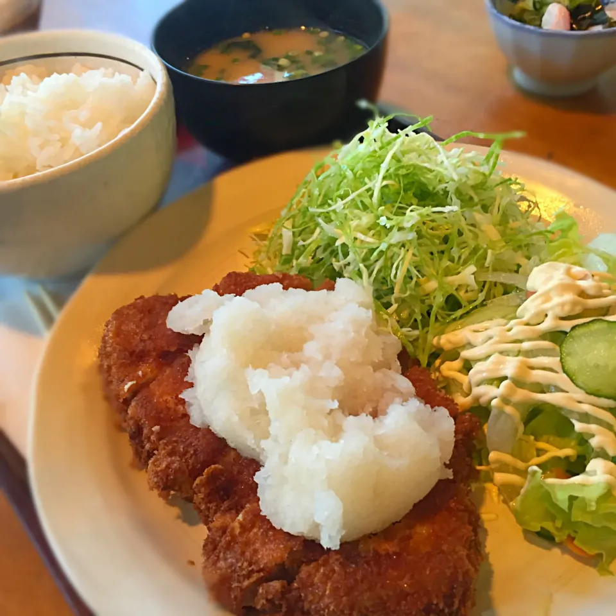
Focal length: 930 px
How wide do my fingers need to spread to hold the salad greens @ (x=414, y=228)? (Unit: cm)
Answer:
around 9.1 cm
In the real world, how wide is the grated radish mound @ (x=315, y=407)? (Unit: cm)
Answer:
around 6.4 cm
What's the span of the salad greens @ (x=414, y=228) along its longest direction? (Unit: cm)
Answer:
around 12.9 cm
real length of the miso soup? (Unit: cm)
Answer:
around 8.3 cm
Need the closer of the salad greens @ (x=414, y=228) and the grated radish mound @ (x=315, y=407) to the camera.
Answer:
the grated radish mound
